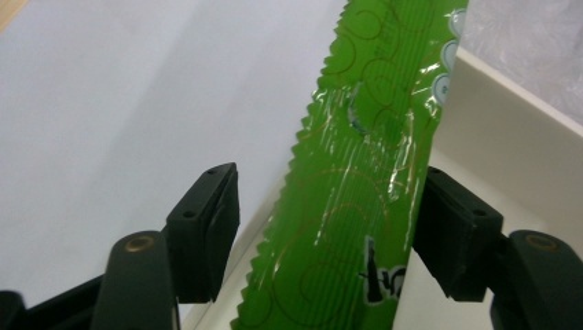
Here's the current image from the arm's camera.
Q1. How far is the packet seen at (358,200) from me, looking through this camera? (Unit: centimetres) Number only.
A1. 7.1

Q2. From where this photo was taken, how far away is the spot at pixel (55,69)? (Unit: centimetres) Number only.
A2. 18.6

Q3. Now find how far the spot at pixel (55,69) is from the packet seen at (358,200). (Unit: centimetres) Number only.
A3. 21.1

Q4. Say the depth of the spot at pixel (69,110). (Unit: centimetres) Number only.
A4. 18.4

